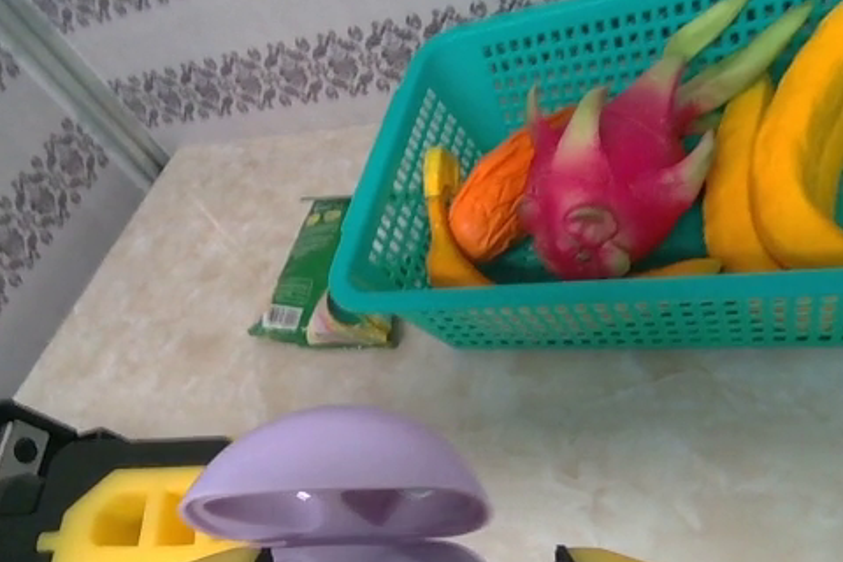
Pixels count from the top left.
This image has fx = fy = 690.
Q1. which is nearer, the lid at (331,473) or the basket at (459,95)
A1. the lid

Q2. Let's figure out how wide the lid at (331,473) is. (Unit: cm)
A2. 2.2 centimeters

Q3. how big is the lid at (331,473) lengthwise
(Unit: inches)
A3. 1.6 inches

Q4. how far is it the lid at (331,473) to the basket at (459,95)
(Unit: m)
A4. 0.485 meters

